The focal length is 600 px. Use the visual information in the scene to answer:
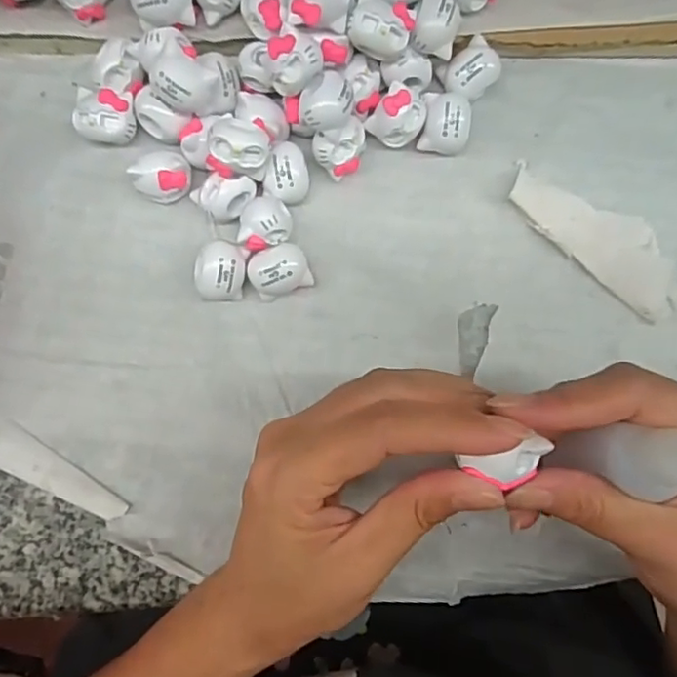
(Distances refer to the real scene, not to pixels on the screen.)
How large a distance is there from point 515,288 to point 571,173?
2.36 inches

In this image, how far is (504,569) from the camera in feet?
0.862

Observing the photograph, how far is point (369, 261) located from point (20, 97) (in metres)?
0.172

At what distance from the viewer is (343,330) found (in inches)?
10.47

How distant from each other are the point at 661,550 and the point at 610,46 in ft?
0.721

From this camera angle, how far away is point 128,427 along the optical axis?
258mm

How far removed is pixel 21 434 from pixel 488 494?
19.5 cm

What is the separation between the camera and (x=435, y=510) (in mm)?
180

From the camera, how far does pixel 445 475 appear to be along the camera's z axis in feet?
0.592

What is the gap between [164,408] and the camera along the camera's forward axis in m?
0.258

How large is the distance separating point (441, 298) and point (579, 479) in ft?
0.352

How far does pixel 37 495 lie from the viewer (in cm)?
25.7

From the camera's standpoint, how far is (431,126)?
0.262 m

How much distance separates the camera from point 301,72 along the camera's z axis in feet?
0.782

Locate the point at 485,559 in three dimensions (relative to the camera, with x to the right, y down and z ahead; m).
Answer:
(0.064, 0.097, 0.262)

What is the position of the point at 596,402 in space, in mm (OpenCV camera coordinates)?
(75, 19, 175)

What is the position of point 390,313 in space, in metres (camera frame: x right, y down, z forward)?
(0.023, -0.011, 0.266)
